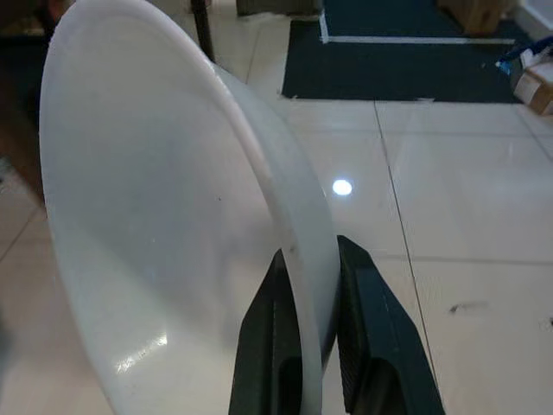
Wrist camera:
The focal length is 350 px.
Are the camera and the surface at (97, 169) separated by more than 28 cm? Return a boolean.
false
Of the bowl at (155, 225) and the surface at (461, 303), which sits deeper in the scene?
surface at (461, 303)
Depth estimate for the surface at (117, 294), please. (in centimeters)
16.1
